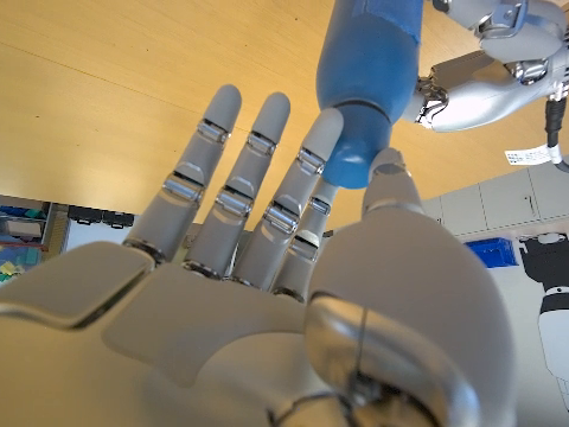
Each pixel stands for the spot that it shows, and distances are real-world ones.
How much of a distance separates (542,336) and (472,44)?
3.626 m

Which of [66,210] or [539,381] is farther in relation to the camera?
[66,210]

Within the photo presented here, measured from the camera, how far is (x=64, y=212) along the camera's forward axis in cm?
437.2

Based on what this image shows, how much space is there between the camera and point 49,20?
1.428ft

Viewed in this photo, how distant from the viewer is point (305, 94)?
599 millimetres

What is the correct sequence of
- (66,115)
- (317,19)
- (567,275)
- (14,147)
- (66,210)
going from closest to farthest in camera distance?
(317,19) < (66,115) < (14,147) < (567,275) < (66,210)

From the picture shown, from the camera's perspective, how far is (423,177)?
978 mm

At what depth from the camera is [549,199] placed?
7.786 ft

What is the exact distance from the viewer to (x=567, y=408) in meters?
2.588

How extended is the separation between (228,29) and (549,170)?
3165 mm

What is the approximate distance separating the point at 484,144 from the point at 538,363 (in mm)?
3358

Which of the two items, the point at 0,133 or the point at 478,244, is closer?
the point at 0,133

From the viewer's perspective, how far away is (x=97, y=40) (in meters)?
0.469

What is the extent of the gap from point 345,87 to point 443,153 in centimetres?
83.7

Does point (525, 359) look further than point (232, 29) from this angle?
Yes

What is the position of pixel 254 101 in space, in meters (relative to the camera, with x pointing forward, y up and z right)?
(0.615, 0.239, -0.070)

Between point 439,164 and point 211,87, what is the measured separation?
30.04 inches

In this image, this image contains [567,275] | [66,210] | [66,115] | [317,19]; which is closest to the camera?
[317,19]

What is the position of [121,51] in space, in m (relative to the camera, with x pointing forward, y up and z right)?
(0.490, 0.273, -0.298)

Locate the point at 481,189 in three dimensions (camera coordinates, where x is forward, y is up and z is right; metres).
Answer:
(2.837, 0.240, 2.131)

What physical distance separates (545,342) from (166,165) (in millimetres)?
3925

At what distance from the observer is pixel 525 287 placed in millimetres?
2886

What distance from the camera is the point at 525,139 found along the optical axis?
2.536ft
